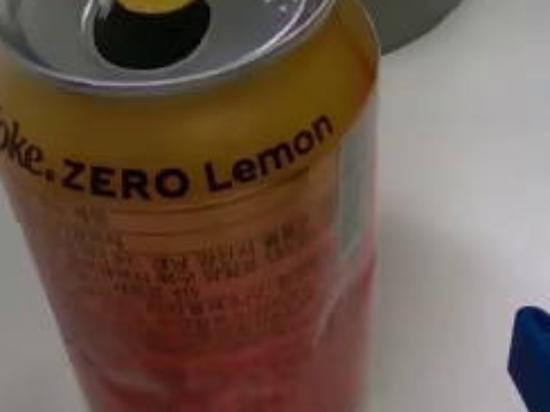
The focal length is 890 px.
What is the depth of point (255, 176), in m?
0.13
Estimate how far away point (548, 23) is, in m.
0.31
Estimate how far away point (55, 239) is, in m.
0.14
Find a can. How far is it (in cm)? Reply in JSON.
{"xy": [203, 215], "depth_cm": 12.6}
